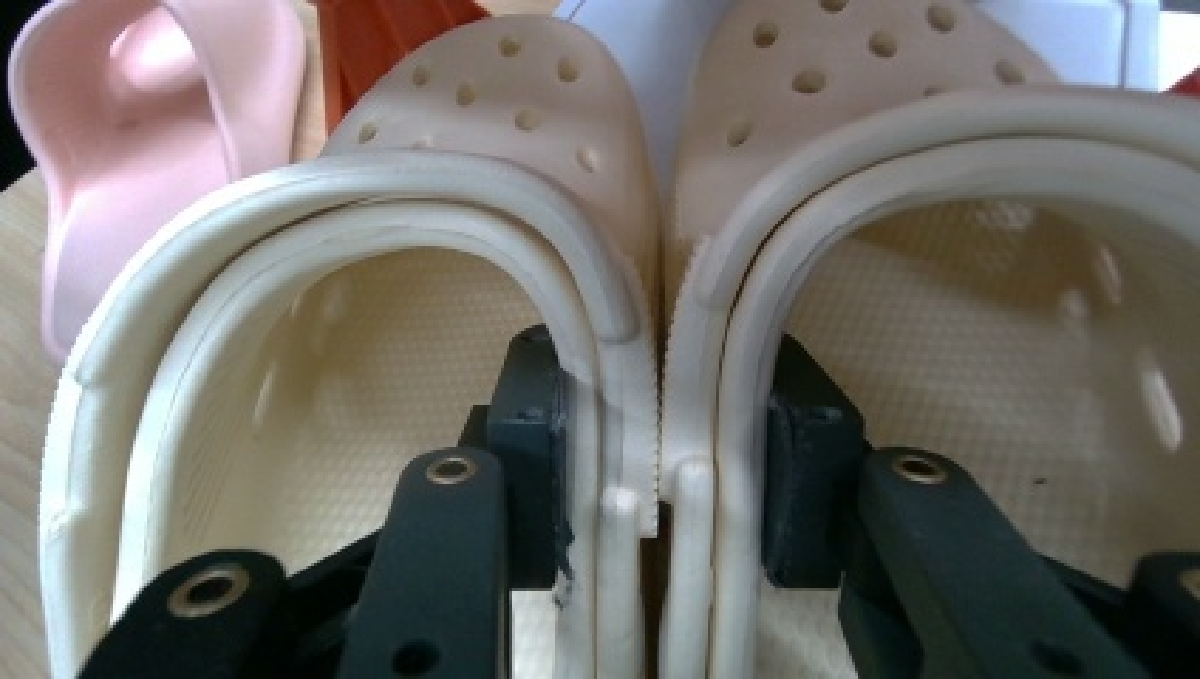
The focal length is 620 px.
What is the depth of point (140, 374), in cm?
9.2
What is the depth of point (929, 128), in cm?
7.5
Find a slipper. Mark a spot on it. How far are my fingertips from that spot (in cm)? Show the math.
Where the fingertips would meet: pixel (647, 375), depth: about 11.2 cm
Slipper: pixel (360, 363), depth: about 15.6 cm
Ahead = object depth - fingertip depth = 15.6 - 11.2 = 4.4 cm
Right of the fingertips: about -6.9 cm
Down from the fingertips: about 0.0 cm
Distance = sqrt(ahead^2 + right^2 + down^2) = sqrt(4.4^2 + (-6.9)^2 + 0.0^2) = 8.2 cm
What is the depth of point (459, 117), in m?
0.121
